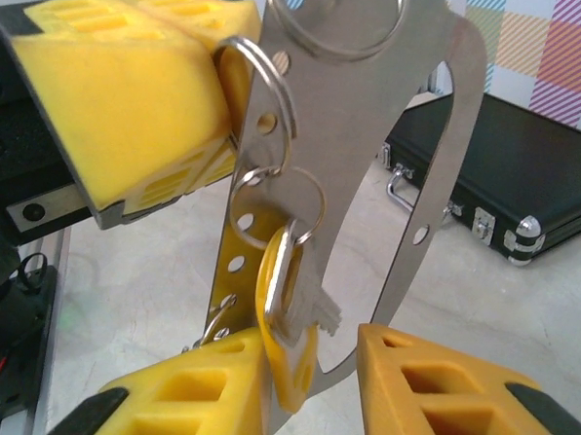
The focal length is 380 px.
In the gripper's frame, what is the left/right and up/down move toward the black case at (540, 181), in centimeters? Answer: right: 26 / down: 9
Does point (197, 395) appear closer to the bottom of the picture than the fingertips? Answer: yes
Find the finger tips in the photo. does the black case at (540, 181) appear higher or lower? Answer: higher
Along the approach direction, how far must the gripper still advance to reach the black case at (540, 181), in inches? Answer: 13
